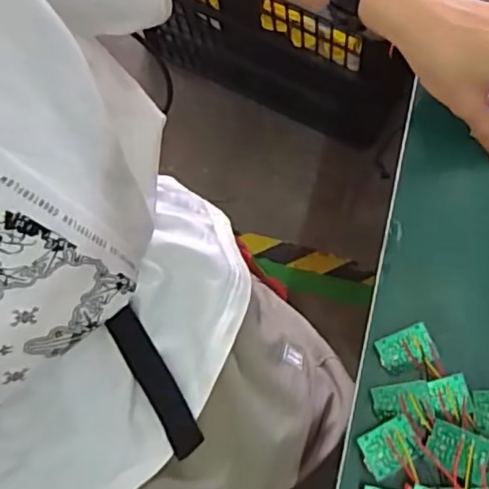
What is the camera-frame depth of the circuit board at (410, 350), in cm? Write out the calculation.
Opposite edges: (380, 363), (433, 341)
Physical span parallel to the image plane ~ 3.8 cm
Apparent span = sqrt((433 - 380)**2 + (363 - 341)**2) = 57 px
Focal length ~ 580 px
Distance from the camera = focal length * physical span / apparent span = 580 * 3.8 / 57 = 38.7 cm
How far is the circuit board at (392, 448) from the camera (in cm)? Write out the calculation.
Opposite edges: (364, 464), (416, 434)
Physical span parallel to the image plane ~ 3.7 cm
Apparent span = sqrt((416 - 364)**2 + (464 - 434)**2) = 60 px
Distance from the camera = focal length * physical span / apparent span = 580 * 3.7 / 60 = 35.8 cm
